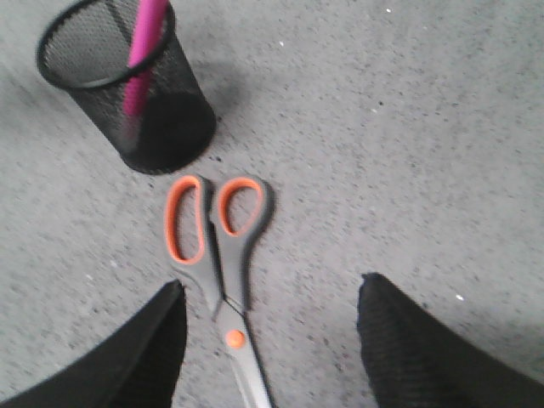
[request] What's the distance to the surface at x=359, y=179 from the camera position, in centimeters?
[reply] 28.3 centimeters
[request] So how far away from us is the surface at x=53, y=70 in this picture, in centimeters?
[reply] 25.5 centimeters
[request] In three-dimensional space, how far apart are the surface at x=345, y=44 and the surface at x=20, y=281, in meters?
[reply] 0.308 meters
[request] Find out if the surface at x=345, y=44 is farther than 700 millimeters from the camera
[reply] no
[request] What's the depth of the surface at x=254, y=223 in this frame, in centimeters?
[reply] 27.0 centimeters
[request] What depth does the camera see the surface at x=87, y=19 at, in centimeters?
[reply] 28.3 centimeters
